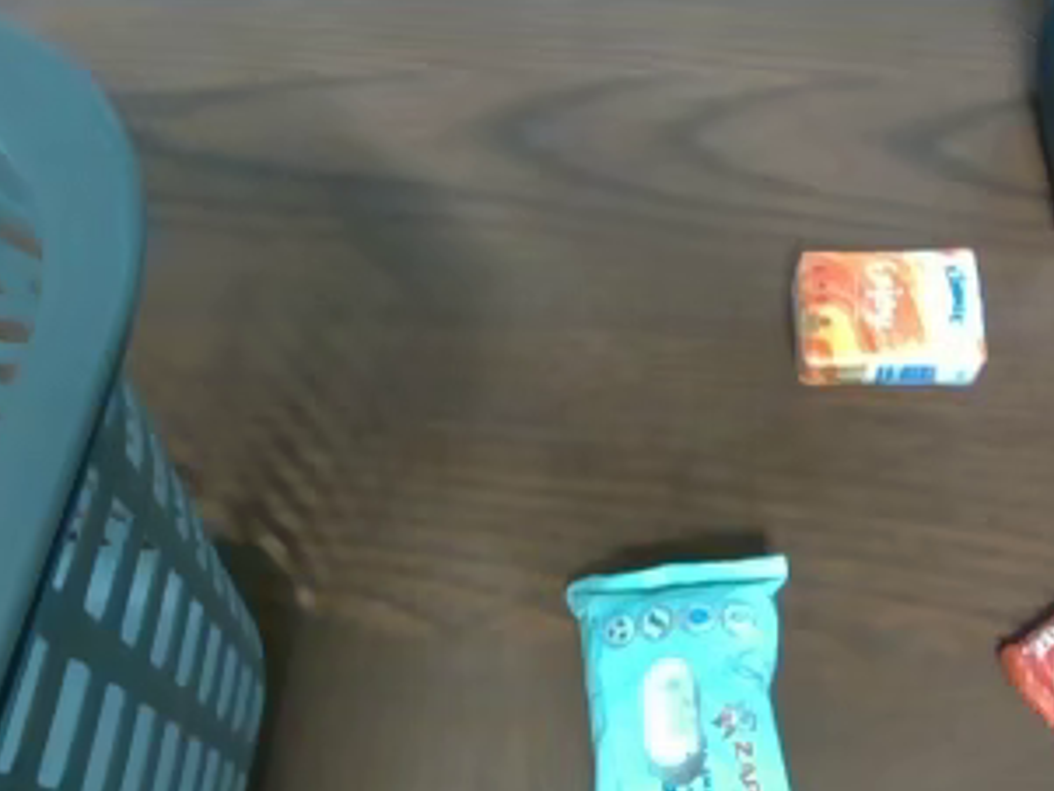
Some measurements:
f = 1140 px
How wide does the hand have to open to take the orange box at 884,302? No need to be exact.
8 centimetres
